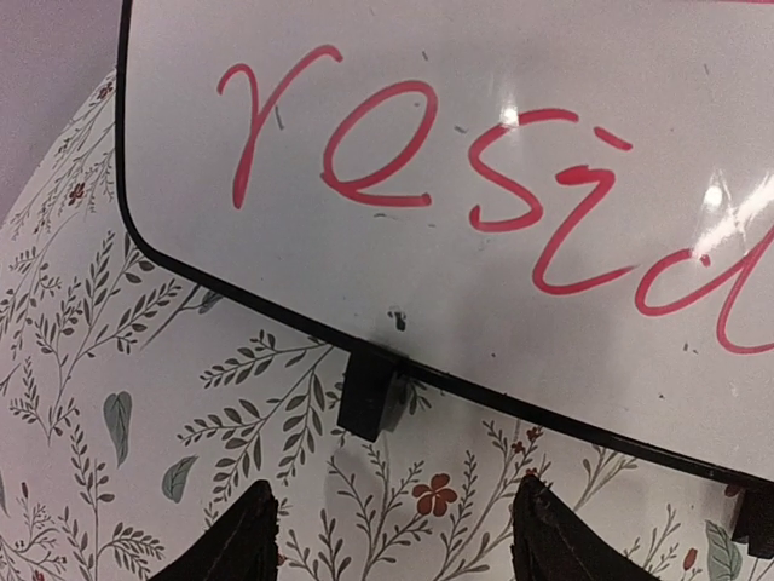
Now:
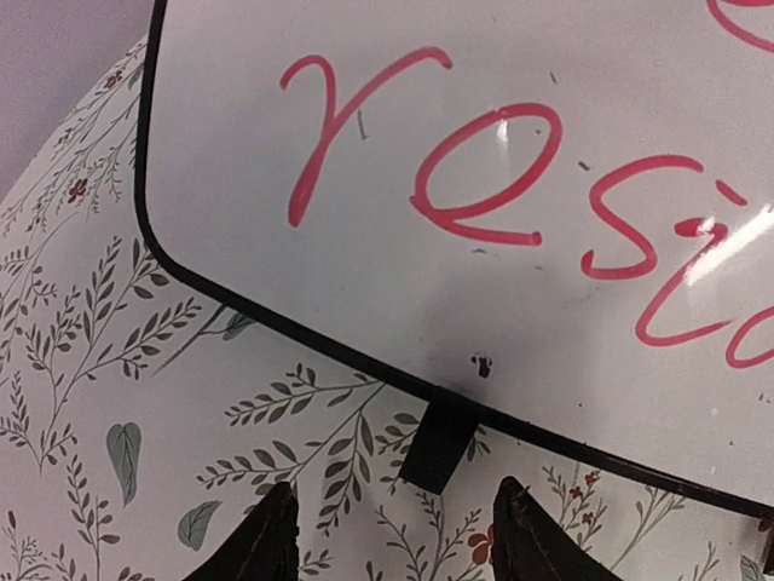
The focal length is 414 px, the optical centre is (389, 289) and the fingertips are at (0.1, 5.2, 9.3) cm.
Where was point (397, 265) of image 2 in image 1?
[318, 234]
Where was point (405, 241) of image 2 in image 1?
[321, 212]
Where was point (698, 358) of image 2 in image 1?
[605, 306]
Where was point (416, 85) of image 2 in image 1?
[316, 79]
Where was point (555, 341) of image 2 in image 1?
[458, 294]
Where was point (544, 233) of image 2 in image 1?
[433, 193]
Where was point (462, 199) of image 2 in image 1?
[361, 171]
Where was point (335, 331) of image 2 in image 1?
[278, 296]
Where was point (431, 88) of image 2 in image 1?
[328, 80]
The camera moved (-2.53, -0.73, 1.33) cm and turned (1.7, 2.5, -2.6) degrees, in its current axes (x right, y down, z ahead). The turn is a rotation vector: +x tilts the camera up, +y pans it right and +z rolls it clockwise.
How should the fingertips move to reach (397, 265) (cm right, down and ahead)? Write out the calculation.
In image 1: (318, 234)
Lens distortion: small
Corrected for the turn = (318, 234) rotated by (-1.7, -2.5, 2.6) degrees = (302, 242)
Disparity in x = 302 - 397 = -95 px
Pixels from centre = 302 - 389 = -87 px
Depth = (focal length * move right - pixels from centre * move ahead) / disparity = (414 * (-2.53) - (-87) * 1.33) / (-95) = (-1047.42 - (-115.71)) / (-95) = -931.71 / (-95) = 9.8 cm
Right of the camera = (x - centre x) * depth / focal length = (397 - 389) * 9.8 / 414 = 0.2 cm
Down from the camera = (y - centre y) * depth / focal length = (265 - 289) * 9.8 / 414 = -0.6 cm
From the fingertips = (right, down, depth) - fingertips = (0.2, -0.6, 9.8) - (0.1, 5.2, 9.3) = (0.1, -5.8, 0.5) cm
If I closed now, would that point be between the fingertips? no
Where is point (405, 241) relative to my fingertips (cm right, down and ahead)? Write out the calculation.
In image 1: (321, 212)
Lens distortion: small
Corrected for the turn = (321, 212) rotated by (-1.7, -2.5, 2.6) degrees = (306, 221)
Disparity in x = 306 - 405 = -99 px
Pixels from centre = 306 - 389 = -83 px
Depth = (focal length * move right - pixels from centre * move ahead) / disparity = (414 * (-2.53) - (-83) * 1.33) / (-99) = (-1047.42 - (-110.39)) / (-99) = -937.03 / (-99) = 9.5 cm
Right of the camera = (x - centre x) * depth / focal length = (405 - 389) * 9.5 / 414 = 0.4 cm
Down from the camera = (y - centre y) * depth / focal length = (241 - 289) * 9.5 / 414 = -1.1 cm
From the fingertips = (right, down, depth) - fingertips = (0.4, -1.1, 9.5) - (0.1, 5.2, 9.3) = (0.3, -6.3, 0.2) cm
If I closed now, would that point be between the fingertips? no
